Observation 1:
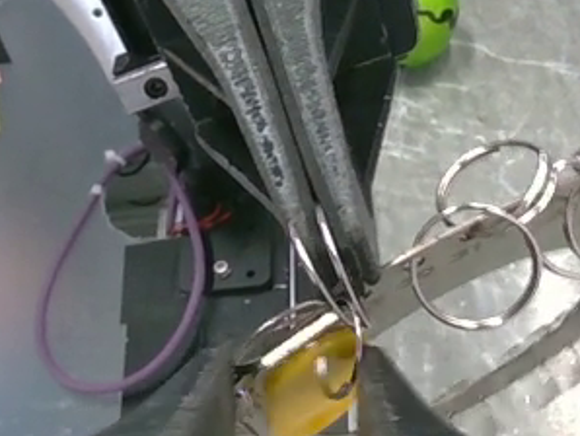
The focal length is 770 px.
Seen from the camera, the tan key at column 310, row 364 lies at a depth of 0.14 meters.
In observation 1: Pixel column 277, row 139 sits 0.13 meters from the camera.
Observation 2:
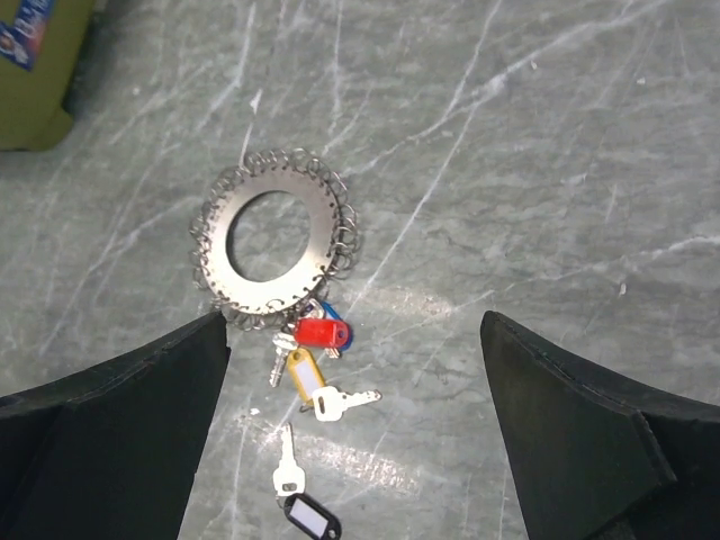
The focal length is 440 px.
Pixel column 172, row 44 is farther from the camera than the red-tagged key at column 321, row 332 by 0.16 meters.
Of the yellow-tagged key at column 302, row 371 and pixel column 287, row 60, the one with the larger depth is pixel column 287, row 60.
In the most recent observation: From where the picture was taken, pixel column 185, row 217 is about 0.44 meters away.
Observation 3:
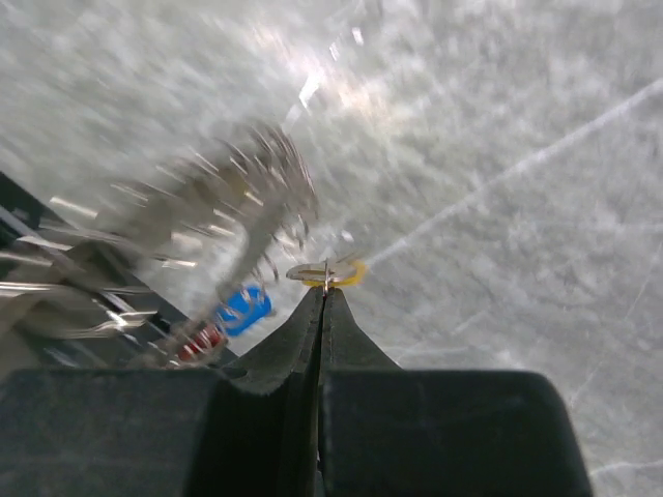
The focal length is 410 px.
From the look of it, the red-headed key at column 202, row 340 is 0.33 meters from the camera.
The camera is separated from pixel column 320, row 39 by 0.29 meters.
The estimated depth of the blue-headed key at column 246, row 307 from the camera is 0.32 meters.
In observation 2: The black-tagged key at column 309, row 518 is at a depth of 0.32 meters.
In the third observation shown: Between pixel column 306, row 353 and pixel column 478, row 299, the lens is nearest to pixel column 306, row 353.
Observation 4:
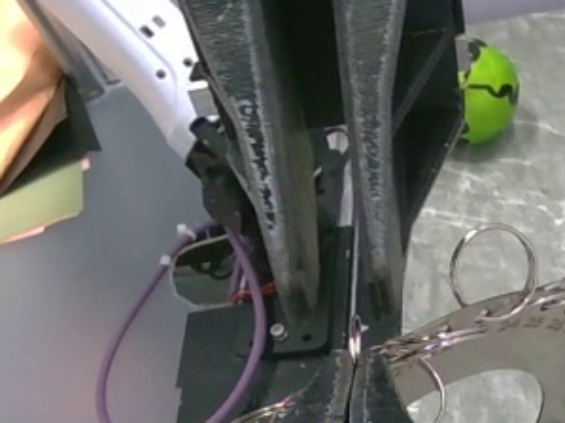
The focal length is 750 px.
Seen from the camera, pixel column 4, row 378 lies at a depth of 0.60 meters.
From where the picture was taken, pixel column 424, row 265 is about 0.55 meters away.
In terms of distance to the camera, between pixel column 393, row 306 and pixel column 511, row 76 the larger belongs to pixel column 511, row 76.
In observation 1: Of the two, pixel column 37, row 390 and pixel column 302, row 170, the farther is pixel column 37, row 390.
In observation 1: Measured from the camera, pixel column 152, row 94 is 0.20 meters away.
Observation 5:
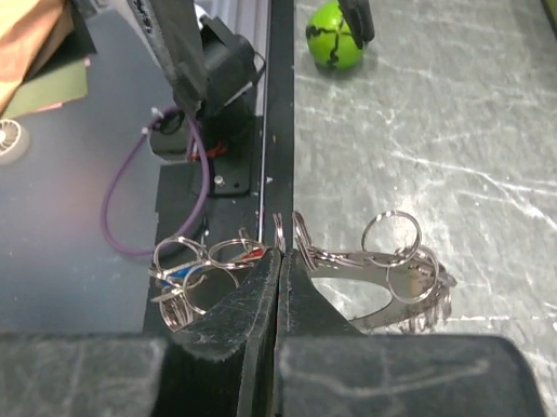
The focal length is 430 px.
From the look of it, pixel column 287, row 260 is 0.13 meters from the camera.
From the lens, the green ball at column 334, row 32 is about 0.51 meters away.
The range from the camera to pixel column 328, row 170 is 0.51 meters.
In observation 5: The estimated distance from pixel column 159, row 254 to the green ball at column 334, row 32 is 0.33 meters.
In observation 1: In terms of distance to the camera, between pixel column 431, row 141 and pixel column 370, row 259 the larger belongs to pixel column 431, row 141.
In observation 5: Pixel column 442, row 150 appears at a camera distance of 0.49 meters.
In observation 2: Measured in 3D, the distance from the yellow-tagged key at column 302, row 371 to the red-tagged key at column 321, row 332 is 0.04 meters.
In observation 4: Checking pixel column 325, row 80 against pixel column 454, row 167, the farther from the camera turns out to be pixel column 454, row 167.
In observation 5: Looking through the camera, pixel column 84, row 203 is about 0.53 meters away.
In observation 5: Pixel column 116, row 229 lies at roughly 0.51 meters from the camera.
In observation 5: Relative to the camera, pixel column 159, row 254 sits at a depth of 0.48 meters.
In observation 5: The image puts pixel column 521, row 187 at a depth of 0.46 meters.
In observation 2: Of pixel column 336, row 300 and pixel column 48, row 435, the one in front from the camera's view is pixel column 48, row 435.
